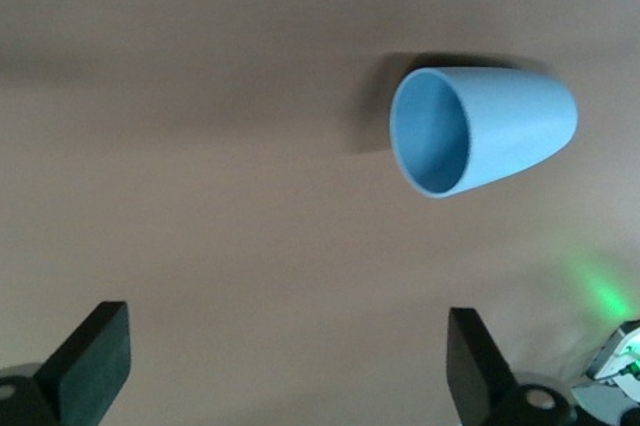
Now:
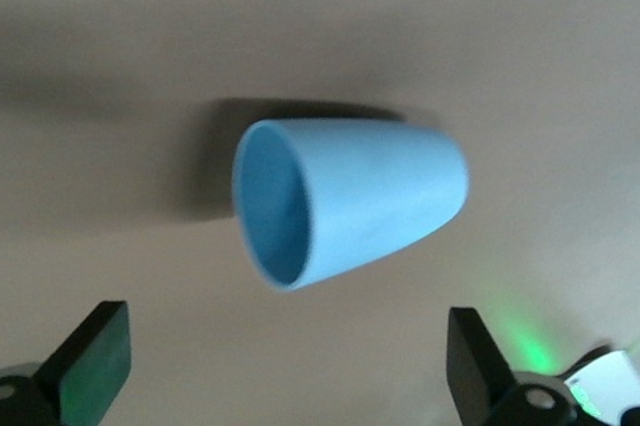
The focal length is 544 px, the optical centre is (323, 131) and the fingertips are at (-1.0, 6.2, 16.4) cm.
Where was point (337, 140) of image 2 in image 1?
[482, 82]
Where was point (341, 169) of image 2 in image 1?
[488, 103]
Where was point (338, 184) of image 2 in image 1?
[487, 113]
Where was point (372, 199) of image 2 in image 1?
[511, 125]
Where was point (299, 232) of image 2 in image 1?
[457, 150]
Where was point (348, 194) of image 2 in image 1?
[495, 121]
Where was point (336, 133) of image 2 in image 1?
[479, 77]
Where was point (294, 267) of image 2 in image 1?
[451, 177]
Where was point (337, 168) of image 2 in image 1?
[485, 102]
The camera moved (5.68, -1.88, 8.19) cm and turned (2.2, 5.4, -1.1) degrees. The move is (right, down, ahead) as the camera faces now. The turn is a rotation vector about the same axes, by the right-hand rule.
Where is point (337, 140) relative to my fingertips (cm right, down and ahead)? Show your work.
Match in image 1: (482, 82)
Lens distortion: small
Without the rotation = (482, 82) rotated by (-2.2, -5.4, 1.1) degrees = (428, 106)
Shift in x = 428 - 337 = 91 px
Pixels from centre = 428 - 323 = 105 px
Depth = (focal length * move right - pixels from centre * move ahead) / shift = (544 * 5.68 - 105 * 8.19) / 91 = (3089.92 - 859.95) / 91 = 2229.97 / 91 = 24.5 cm
Right of the camera = (x - centre x) * depth / focal length = (337 - 323) * 24.5 / 544 = 0.6 cm
Down from the camera = (y - centre y) * depth / focal length = (140 - 131) * 24.5 / 544 = 0.4 cm
From the fingertips = (right, down, depth) - fingertips = (0.6, 0.4, 24.5) - (-1.0, 6.2, 16.4) = (1.6, -5.8, 8.1) cm
Would closing now pinch that exact spot? no
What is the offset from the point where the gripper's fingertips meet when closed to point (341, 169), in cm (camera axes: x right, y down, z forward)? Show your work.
Match in image 1: (488, 103)
Lens distortion: small
Without the rotation = (488, 103) rotated by (-2.2, -5.4, 1.1) degrees = (434, 127)
Shift in x = 434 - 341 = 93 px
Pixels from centre = 434 - 323 = 111 px
Depth = (focal length * move right - pixels from centre * move ahead) / shift = (544 * 5.68 - 111 * 8.19) / 93 = (3089.92 - 909.09) / 93 = 2180.83 / 93 = 23.4 cm
Right of the camera = (x - centre x) * depth / focal length = (341 - 323) * 23.4 / 544 = 0.8 cm
Down from the camera = (y - centre y) * depth / focal length = (169 - 131) * 23.4 / 544 = 1.6 cm
From the fingertips = (right, down, depth) - fingertips = (0.8, 1.6, 23.4) - (-1.0, 6.2, 16.4) = (1.8, -4.6, 7.0) cm
Would closing now pinch that exact spot? no
